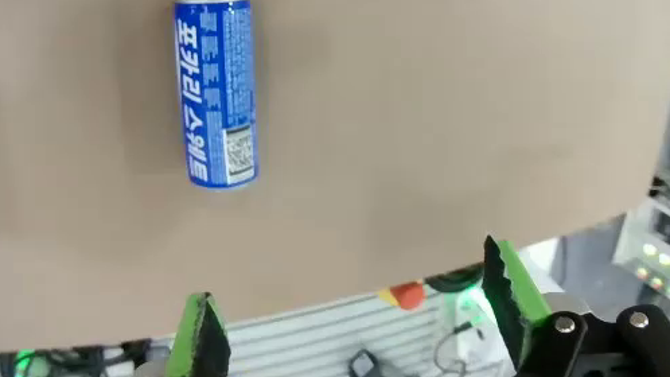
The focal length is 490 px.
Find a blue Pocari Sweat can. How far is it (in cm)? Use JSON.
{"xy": [211, 20], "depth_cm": 29.4}
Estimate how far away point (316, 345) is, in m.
0.67
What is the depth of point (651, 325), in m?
0.08
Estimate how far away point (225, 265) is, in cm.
41.7
